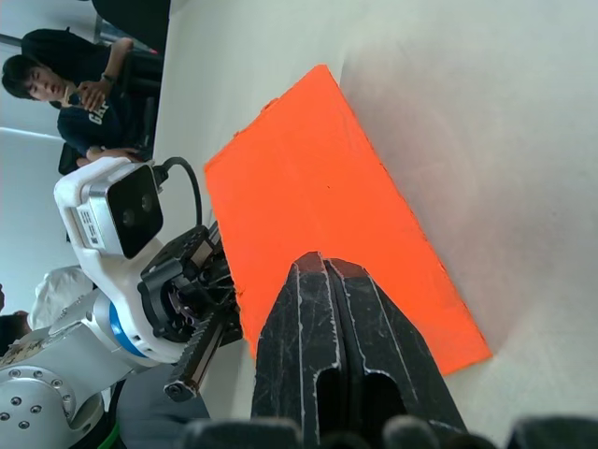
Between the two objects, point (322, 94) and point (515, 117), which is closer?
point (515, 117)

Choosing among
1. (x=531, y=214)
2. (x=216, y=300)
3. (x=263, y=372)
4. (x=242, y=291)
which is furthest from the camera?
(x=216, y=300)

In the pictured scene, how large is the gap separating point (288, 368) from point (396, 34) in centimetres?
16.7

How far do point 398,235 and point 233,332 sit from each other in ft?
0.42

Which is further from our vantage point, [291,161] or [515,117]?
[291,161]

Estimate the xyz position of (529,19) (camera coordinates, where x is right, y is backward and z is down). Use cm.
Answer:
(7.7, -12.1, -6.8)

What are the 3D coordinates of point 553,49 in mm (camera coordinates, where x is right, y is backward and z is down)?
(80, -114, -54)

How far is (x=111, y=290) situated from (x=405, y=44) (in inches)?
7.99

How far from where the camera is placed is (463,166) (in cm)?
13.4

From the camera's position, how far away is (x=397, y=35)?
172 millimetres

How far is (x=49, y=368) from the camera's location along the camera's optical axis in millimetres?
232

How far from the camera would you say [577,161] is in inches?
4.18

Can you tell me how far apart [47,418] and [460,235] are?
0.27 meters

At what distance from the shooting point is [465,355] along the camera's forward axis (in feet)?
0.37

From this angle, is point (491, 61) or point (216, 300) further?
point (216, 300)

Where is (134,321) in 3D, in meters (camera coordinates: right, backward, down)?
(-0.097, -0.213, 0.059)

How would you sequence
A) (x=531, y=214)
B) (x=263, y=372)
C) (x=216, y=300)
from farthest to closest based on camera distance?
(x=216, y=300), (x=531, y=214), (x=263, y=372)

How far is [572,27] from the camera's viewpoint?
0.11 m

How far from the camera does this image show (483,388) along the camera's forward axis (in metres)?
0.12

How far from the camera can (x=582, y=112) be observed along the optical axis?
0.348 ft

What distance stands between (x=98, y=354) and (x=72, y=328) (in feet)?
0.08

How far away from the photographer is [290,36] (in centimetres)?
26.0

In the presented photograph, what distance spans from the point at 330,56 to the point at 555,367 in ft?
0.62
